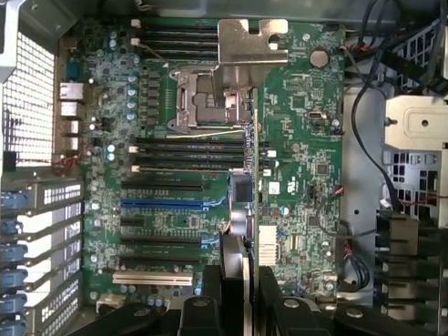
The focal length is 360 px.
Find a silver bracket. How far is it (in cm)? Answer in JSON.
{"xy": [425, 124], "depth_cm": 32.2}
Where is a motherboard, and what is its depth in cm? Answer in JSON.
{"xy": [172, 139], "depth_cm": 39.4}
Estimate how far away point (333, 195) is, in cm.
39.9
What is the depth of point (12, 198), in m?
0.271
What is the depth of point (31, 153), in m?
0.312
